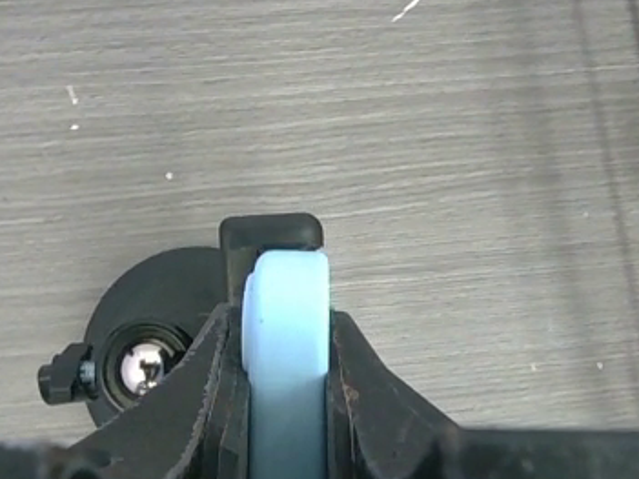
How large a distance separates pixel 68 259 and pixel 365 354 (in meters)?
0.27

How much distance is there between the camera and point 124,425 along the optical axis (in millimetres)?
85

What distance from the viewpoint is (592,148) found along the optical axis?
0.39 meters

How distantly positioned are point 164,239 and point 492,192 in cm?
17.2

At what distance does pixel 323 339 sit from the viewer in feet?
0.36

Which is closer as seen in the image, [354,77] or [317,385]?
[317,385]

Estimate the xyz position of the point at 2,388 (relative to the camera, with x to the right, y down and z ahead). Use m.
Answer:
(-0.154, 0.073, 0.342)

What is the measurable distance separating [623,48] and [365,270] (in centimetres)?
19.1

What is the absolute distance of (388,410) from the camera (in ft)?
0.30

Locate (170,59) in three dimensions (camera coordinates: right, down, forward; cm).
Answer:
(-7.9, -9.6, 37.7)

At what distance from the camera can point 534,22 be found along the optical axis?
0.40 metres

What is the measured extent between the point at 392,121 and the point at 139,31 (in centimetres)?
14.3

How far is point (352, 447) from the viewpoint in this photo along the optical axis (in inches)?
3.21

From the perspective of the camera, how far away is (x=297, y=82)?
38.0 cm

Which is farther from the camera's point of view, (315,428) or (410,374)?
(410,374)

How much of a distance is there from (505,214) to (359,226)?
0.08 meters

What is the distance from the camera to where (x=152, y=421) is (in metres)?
0.09

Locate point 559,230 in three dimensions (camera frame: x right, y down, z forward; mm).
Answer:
(125, -5, 376)

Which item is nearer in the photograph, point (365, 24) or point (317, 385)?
point (317, 385)

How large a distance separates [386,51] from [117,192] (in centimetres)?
16.1

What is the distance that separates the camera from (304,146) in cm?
37.4

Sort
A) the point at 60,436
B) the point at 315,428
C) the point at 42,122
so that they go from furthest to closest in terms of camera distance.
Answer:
the point at 42,122 > the point at 60,436 > the point at 315,428

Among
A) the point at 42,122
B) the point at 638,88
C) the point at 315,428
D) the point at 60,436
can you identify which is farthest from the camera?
the point at 638,88
